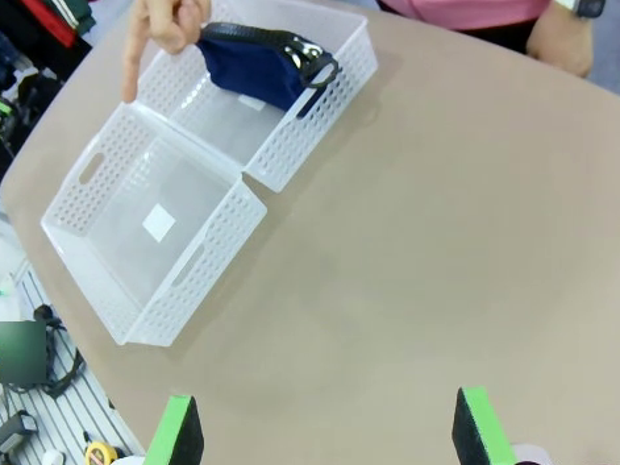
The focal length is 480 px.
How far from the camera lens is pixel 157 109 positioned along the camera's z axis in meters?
0.661

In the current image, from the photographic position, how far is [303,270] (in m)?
0.478

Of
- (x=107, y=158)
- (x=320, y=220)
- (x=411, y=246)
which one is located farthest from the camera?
(x=107, y=158)

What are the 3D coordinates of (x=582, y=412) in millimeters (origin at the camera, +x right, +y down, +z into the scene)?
(214, 138, 314)

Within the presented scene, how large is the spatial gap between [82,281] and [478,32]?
60.9cm

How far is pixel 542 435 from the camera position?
0.321 metres

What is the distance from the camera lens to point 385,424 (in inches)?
15.07

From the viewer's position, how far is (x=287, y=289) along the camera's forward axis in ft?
1.569

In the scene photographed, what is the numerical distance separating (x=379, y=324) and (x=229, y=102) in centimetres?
37.4

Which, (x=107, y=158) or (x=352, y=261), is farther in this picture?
(x=107, y=158)

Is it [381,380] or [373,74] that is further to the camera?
[373,74]

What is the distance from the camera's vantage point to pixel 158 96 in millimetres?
653

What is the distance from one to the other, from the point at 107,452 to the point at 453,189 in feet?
1.972

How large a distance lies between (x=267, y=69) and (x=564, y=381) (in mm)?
445

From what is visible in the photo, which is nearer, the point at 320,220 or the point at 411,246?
the point at 411,246

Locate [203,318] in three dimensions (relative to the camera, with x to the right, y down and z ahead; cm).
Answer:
(-11.7, 9.3, 51.1)

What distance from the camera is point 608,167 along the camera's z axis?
14.85 inches

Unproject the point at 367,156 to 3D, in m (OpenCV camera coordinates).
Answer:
(0.060, -0.081, 0.497)

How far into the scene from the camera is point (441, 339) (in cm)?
39.0

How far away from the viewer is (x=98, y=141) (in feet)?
2.037

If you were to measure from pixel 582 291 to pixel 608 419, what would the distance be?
10.8cm

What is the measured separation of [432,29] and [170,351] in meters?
0.484

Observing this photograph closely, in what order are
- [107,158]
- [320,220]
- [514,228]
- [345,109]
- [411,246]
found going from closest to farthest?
[514,228]
[411,246]
[320,220]
[345,109]
[107,158]
